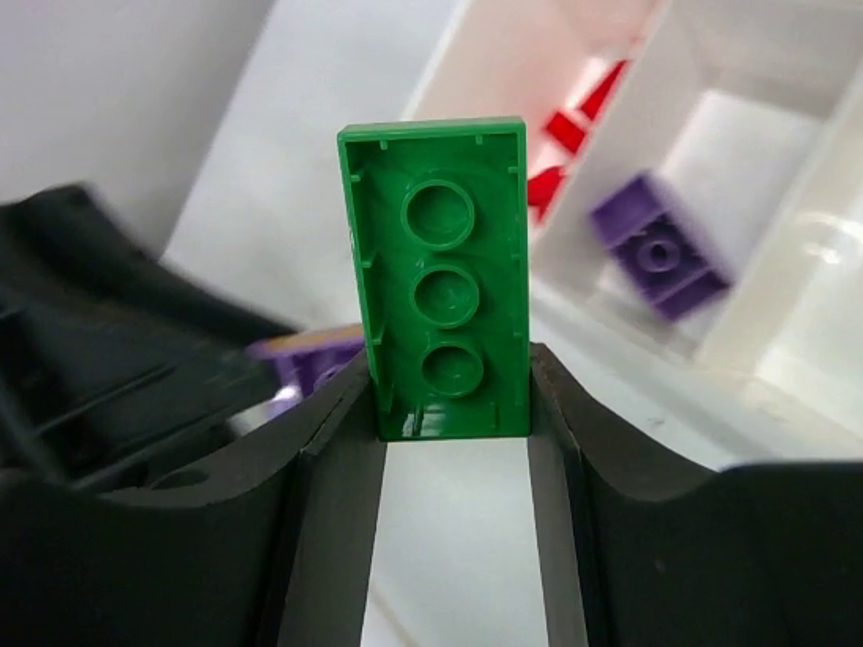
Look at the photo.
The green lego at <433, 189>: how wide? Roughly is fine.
3 centimeters

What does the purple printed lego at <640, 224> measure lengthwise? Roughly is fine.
6 centimeters

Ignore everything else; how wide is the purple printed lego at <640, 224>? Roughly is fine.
3 centimeters

